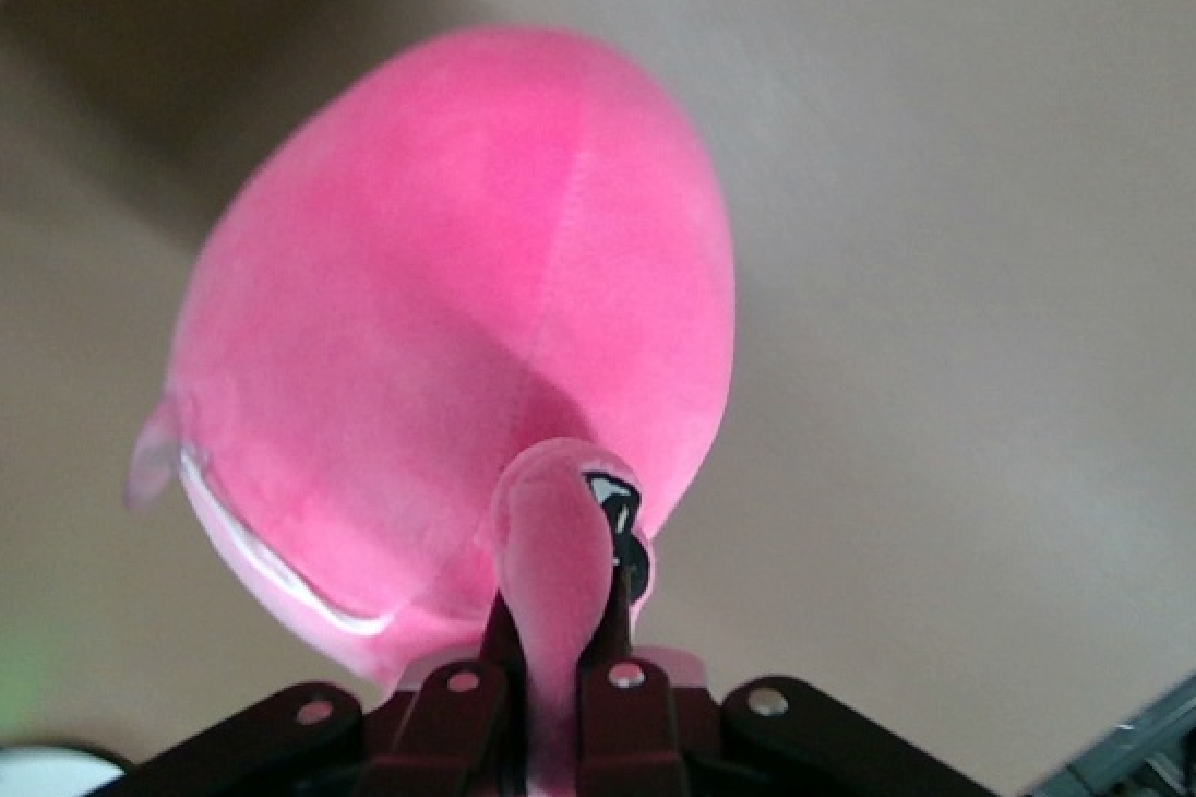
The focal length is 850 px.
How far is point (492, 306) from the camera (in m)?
0.180
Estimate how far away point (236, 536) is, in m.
0.177
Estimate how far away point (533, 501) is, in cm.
14.3
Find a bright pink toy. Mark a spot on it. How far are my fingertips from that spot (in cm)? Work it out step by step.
Where the fingertips would meet: at (565, 610), depth ≈ 16.4 cm
Bright pink toy: at (457, 308), depth ≈ 18.1 cm
Forward = object depth - fingertip depth = 18.1 - 16.4 = 1.7 cm
Right of the fingertips ≈ -2.4 cm
Down from the fingertips ≈ -5.8 cm
Distance = √(forward² + right² + down²) = √(1.7² + (-2.4)² + (-5.8)²) = 6.5 cm
